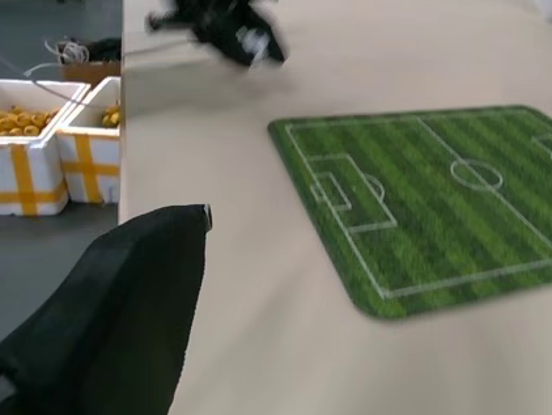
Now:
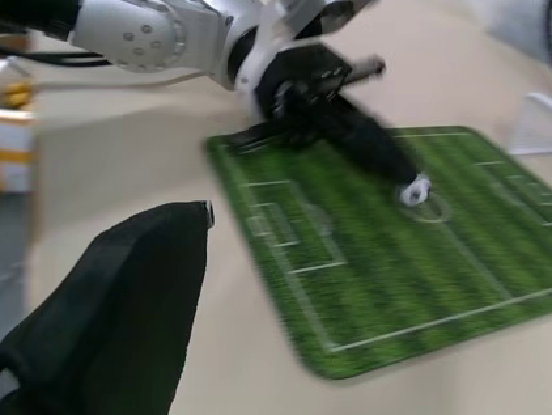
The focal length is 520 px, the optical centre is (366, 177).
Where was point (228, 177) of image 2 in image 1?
[289, 154]
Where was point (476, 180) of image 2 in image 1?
[532, 152]
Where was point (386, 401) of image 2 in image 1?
[434, 338]
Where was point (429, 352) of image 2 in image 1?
[480, 300]
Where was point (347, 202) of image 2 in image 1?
[401, 172]
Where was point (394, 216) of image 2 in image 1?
[447, 184]
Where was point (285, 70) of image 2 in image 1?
moved
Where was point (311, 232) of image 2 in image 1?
[367, 197]
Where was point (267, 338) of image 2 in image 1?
[323, 284]
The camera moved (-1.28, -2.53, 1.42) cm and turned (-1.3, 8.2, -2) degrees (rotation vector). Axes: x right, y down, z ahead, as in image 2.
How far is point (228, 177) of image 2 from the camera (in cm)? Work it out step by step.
In image 1: (289, 154)
Lens distortion: small
Without the rotation = (289, 154) rotated by (1.3, -8.2, 2) degrees = (212, 137)
Shift in y = 137 - 177 = -40 px
Pixels from centre = 137 - 177 = -40 px
Depth = (focal length * move down - pixels from centre * move ahead) / shift = (520 * (-2.53) - (-40) * 1.42) / (-40) = (-1315.6 - (-56.8)) / (-40) = -1258.8 / (-40) = 31.5 cm
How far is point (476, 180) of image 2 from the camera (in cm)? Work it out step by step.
In image 1: (532, 152)
Lens distortion: small
Without the rotation = (532, 152) rotated by (1.3, -8.2, 2) degrees = (454, 146)
Shift in y = 146 - 180 = -34 px
Pixels from centre = 146 - 177 = -31 px
Depth = (focal length * move down - pixels from centre * move ahead) / shift = (520 * (-2.53) - (-31) * 1.42) / (-34) = (-1315.6 - (-44.02)) / (-34) = -1271.58 / (-34) = 37.4 cm
